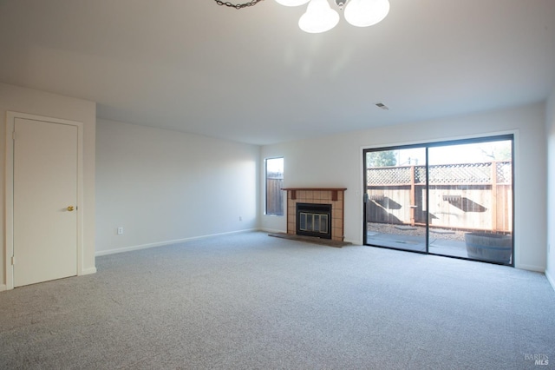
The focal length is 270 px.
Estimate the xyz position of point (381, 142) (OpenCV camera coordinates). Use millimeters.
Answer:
(2061, -837, 5293)

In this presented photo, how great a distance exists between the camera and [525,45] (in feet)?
7.45

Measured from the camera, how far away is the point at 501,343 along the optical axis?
79.0 inches

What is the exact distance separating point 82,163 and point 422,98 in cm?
470

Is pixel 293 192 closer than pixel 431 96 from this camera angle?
No

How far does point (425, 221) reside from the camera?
4.83 metres

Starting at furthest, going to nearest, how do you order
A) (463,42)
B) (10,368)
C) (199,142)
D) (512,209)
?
(199,142) > (512,209) > (463,42) > (10,368)

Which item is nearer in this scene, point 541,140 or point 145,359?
point 145,359

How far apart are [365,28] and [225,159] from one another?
500 centimetres

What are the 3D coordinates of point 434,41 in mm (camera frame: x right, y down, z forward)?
(1309, -1194, 2213)

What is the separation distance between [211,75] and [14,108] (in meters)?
2.43

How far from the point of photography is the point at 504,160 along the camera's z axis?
13.6 ft

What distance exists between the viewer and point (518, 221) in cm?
394

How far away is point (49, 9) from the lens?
6.04 feet

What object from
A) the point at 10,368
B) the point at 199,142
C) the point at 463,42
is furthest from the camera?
the point at 199,142

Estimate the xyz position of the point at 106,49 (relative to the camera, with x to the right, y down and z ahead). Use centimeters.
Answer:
(-152, -120, 236)

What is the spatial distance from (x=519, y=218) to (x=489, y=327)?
2556 millimetres

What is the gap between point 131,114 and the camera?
4.37 m

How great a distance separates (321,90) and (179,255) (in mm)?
3511

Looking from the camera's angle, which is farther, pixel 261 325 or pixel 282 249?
pixel 282 249

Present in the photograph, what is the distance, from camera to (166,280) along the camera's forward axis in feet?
10.9

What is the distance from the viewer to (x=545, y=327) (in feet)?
7.38

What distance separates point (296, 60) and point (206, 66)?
0.90 m
